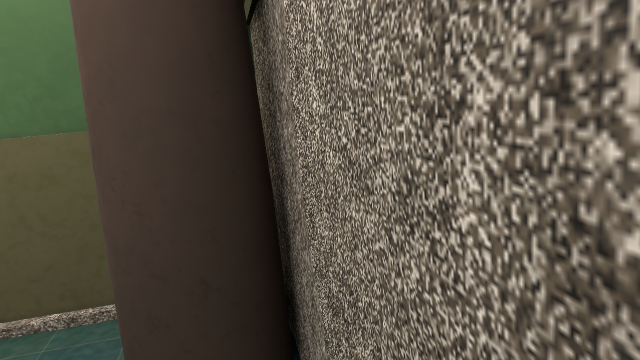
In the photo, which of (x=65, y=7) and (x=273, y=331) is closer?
(x=273, y=331)

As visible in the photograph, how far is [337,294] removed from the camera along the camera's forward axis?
75.8 centimetres

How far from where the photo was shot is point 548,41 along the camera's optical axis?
20.2 cm

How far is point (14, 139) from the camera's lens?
1.786 m

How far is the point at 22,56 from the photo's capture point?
1753 mm

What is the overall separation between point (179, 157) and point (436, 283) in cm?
91.3

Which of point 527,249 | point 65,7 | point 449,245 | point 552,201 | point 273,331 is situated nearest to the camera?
point 552,201

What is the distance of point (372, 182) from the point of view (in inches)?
19.19

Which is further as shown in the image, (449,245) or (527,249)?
(449,245)

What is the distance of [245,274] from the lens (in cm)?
125.3

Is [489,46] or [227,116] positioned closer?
[489,46]

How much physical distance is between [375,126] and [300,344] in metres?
1.213

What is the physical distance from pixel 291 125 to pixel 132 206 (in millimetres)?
488

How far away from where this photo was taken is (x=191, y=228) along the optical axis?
1158mm

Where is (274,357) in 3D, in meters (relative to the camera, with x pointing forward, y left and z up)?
(1.364, 0.145, -0.564)

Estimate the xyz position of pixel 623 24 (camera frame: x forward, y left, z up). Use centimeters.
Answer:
(16.4, -11.6, 5.9)

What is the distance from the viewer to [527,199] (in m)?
0.231

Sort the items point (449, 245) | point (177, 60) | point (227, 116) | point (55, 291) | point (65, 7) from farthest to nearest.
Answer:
point (55, 291) > point (65, 7) > point (227, 116) > point (177, 60) > point (449, 245)

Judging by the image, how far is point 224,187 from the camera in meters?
1.188

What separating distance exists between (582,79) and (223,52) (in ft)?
3.599

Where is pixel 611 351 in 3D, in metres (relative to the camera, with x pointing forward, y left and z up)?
(0.189, -0.128, -0.075)

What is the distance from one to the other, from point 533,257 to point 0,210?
2.167 meters

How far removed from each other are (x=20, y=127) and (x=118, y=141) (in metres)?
0.994
